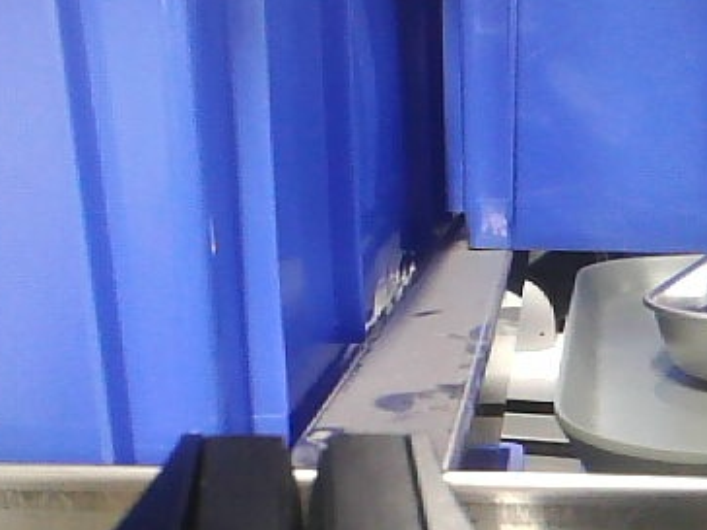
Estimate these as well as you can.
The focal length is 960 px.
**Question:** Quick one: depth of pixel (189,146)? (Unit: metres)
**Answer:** 0.206 m

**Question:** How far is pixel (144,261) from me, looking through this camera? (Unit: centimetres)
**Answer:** 21.0 cm

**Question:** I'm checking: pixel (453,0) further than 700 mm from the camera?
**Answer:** no

